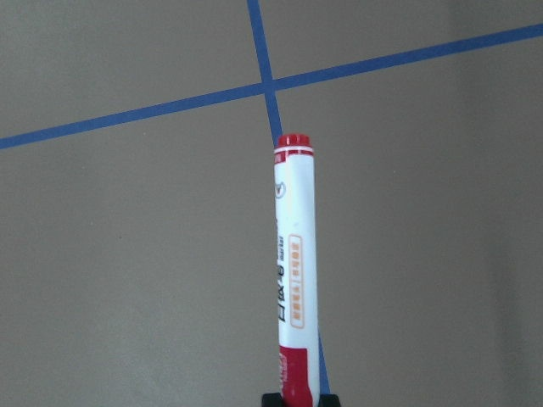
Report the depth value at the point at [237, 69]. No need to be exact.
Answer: I'd estimate 36cm.
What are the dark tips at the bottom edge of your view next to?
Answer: They are next to the red lower end of the white marker.
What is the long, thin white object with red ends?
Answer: A marker pen
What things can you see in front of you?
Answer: A red and white marker, a grey surface with blue lines, and dark gripper tips
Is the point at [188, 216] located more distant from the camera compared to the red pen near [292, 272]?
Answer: Yep
